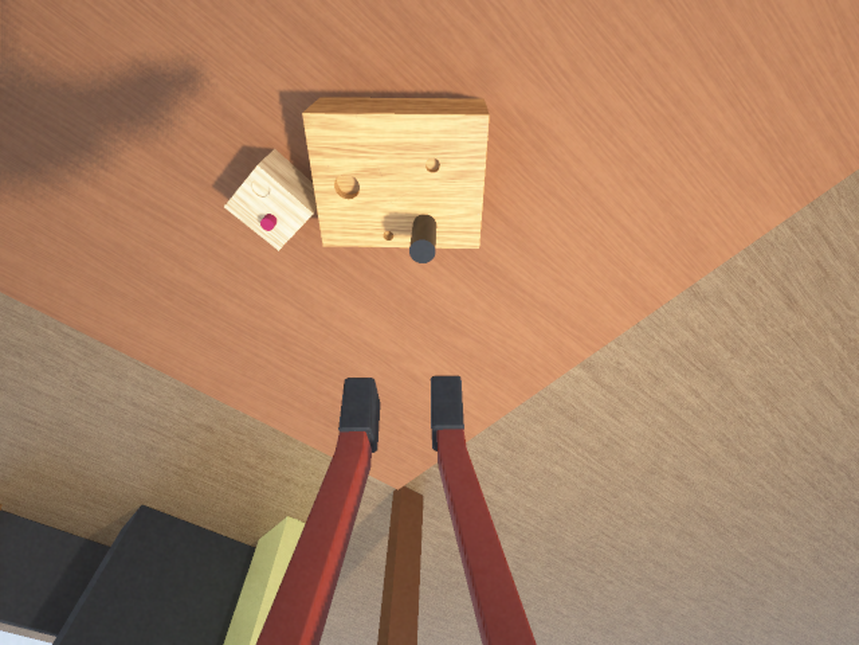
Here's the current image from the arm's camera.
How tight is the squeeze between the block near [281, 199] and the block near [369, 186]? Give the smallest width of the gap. About 0.8 centimetres
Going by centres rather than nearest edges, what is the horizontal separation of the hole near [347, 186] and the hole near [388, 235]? About 5.8 centimetres
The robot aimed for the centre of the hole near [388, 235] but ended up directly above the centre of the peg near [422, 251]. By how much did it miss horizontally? About 3.6 centimetres
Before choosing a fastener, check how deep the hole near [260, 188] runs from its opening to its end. About 0.3 centimetres
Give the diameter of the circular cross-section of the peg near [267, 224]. About 1.3 centimetres
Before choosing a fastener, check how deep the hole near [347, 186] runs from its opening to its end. About 1.3 centimetres
